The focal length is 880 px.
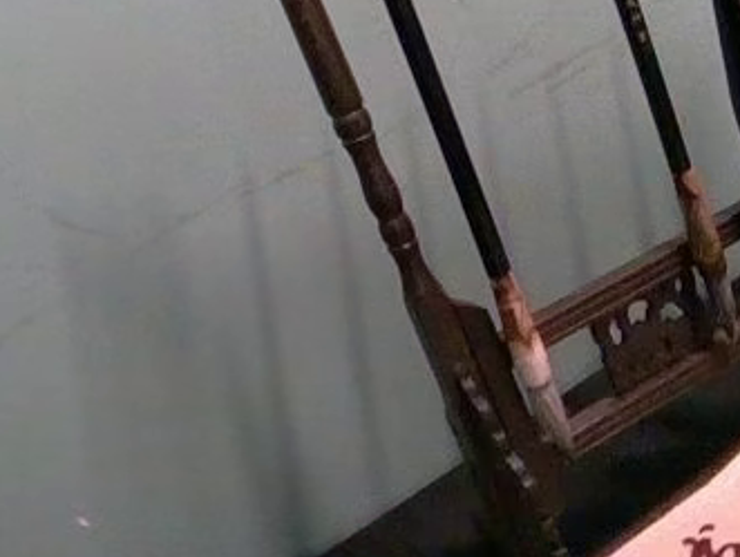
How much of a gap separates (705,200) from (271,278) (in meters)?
0.18

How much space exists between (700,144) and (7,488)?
0.34 m

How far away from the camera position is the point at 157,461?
1.239ft

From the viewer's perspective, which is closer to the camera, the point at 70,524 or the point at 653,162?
the point at 70,524

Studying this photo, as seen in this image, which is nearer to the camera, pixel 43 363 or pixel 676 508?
pixel 676 508

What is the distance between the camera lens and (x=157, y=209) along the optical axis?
35.9cm

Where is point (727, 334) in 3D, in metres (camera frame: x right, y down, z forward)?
(0.110, 0.016, 0.279)

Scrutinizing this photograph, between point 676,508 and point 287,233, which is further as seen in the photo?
point 287,233

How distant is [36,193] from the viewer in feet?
1.13

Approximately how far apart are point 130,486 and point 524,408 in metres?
0.19

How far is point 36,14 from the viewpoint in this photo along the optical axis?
1.068 feet

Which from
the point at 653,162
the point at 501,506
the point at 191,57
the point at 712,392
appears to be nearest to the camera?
the point at 501,506

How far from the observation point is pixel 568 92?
0.40 metres

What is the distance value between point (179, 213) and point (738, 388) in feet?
0.71

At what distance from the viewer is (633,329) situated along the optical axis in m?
0.28

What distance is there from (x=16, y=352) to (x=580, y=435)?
223mm

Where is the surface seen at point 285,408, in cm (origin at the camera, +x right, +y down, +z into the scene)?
(-3.7, 5.5, 38.7)

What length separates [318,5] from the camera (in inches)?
8.72

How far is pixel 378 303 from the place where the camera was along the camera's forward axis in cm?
39.0

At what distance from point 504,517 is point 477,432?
0.082 feet

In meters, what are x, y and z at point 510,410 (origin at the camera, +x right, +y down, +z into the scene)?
(0.039, 0.036, 0.252)

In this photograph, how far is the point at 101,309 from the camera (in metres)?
0.36

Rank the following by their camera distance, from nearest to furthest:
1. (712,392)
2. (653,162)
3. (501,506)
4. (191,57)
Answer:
(501,506) < (712,392) < (191,57) < (653,162)
